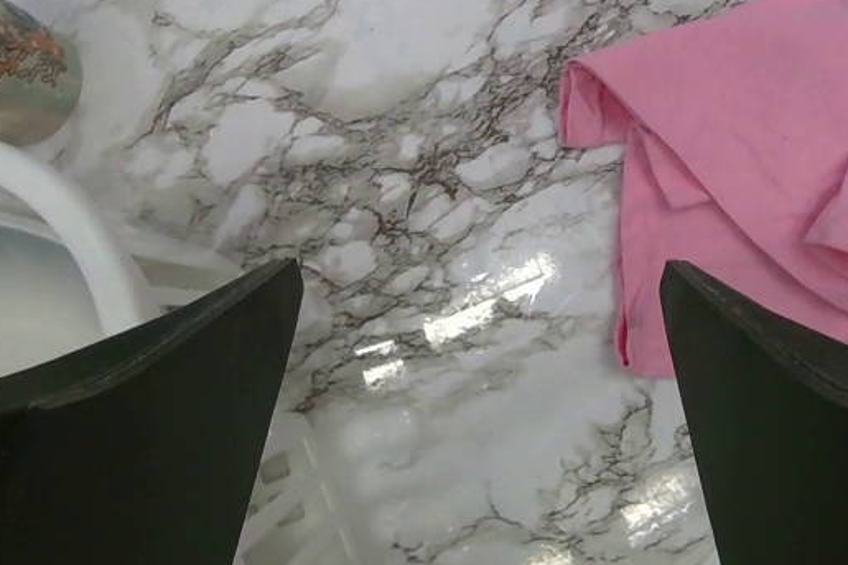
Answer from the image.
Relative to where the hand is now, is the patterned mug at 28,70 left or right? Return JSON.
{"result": "left"}
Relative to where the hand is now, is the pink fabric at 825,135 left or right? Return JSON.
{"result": "right"}
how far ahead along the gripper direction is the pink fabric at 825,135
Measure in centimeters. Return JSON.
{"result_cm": 14.1}
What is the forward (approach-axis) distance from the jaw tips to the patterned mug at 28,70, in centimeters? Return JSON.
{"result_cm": 19.1}
